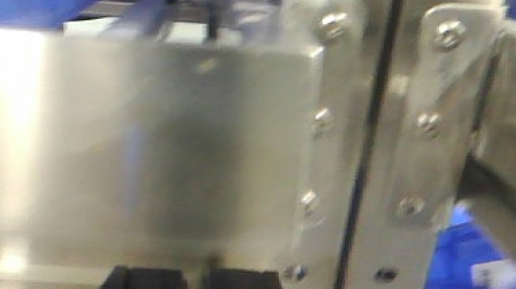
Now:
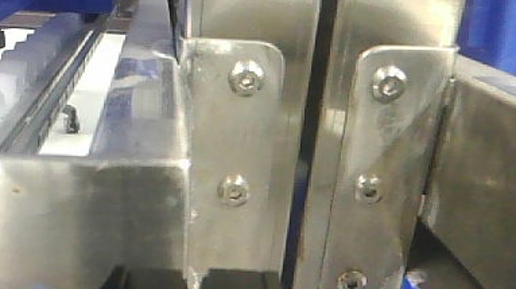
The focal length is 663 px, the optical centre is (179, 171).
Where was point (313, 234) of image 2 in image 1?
[379, 164]
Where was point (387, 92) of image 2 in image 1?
[446, 43]
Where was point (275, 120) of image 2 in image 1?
[355, 64]
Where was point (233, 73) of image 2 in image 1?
[324, 23]
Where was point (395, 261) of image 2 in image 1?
[447, 189]
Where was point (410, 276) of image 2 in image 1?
[459, 203]
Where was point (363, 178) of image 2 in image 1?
[423, 116]
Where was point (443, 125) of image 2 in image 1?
[492, 72]
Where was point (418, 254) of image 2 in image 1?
[467, 185]
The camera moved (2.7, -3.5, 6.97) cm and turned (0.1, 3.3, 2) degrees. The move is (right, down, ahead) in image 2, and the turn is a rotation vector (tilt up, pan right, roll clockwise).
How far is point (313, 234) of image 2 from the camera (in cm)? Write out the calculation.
Same point in image 1: (379, 164)
Lens distortion: small
With the camera's turn undone = (379, 164) rotated by (-0.1, -3.3, -2) degrees = (338, 159)
Parallax in y = 159 - 234 = -75 px
Pixels from centre = 159 - 171 = -12 px
Depth = (focal length × move down - pixels from centre × move ahead) / parallax = (663 × (-3.5) - (-12) × 6.97) / (-75) = (-2320.5 - (-83.64)) / (-75) = -2236.86 / (-75) = 29.8 cm
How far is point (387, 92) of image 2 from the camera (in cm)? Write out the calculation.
Same point in image 1: (446, 43)
Lens distortion: small
With the camera's turn undone = (446, 43) rotated by (-0.1, -3.3, -2) degrees = (398, 38)
Parallax in y = 38 - 92 = -54 px
Pixels from centre = 38 - 171 = -133 px
Depth = (focal length × move down - pixels from centre × move ahead) / parallax = (663 × (-3.5) - (-133) × 6.97) / (-54) = (-2320.5 - (-927.01)) / (-54) = -1393.49 / (-54) = 25.8 cm
